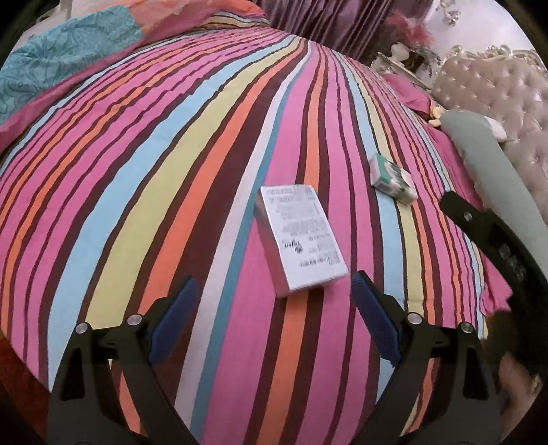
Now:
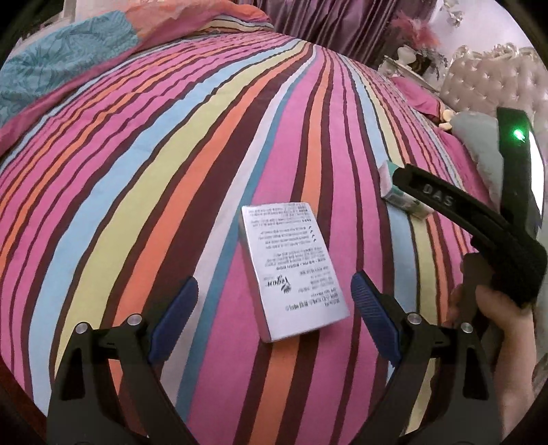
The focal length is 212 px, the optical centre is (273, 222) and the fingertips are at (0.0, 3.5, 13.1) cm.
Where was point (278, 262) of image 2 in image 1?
[292, 229]
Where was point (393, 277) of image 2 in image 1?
[382, 254]
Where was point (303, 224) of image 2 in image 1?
[309, 202]
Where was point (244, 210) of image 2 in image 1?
[262, 190]
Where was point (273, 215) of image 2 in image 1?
[285, 194]
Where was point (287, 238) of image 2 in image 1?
[297, 211]
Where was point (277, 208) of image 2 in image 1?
[288, 189]
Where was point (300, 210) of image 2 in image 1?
[306, 190]
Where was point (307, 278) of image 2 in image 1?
[314, 242]
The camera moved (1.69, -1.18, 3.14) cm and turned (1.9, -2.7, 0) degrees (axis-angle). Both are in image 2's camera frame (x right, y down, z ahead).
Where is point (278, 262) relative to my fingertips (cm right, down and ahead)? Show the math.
Match in image 1: (292, 229)
Lens distortion: small
Corrected for the turn = (292, 229) rotated by (-1.9, 2.7, 0) degrees = (302, 236)
Disparity in y = 236 - 262 = -26 px
Pixels from centre = 236 - 222 = 14 px
Depth = (focal length * move down - pixels from centre * move ahead) / disparity = (212 * (-1.18) - 14 * 3.14) / (-26) = (-250.16 - 43.96) / (-26) = -294.12 / (-26) = 11.3 cm
Right of the camera = (x - centre x) * depth / focal length = (278 - 273) * 11.3 / 212 = 0.3 cm
Down from the camera = (y - centre y) * depth / focal length = (262 - 222) * 11.3 / 212 = 2.1 cm
Offset = (right, down, depth) - fingertips = (0.3, 2.1, 11.3) - (0.0, 3.5, 13.1) = (0.3, -1.4, -1.8) cm
Between the fingers? maybe
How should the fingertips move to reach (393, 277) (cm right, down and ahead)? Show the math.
Match in image 1: (382, 254)
Lens distortion: too large to triangulate
Depth ≈ 16.3 cm
Right of the camera ≈ 10.7 cm
Down from the camera ≈ 4.9 cm
Offset = (right, down, depth) - fingertips = (10.7, 4.9, 16.3) - (0.0, 3.5, 13.1) = (10.7, 1.4, 3.2) cm
Between the fingers? no
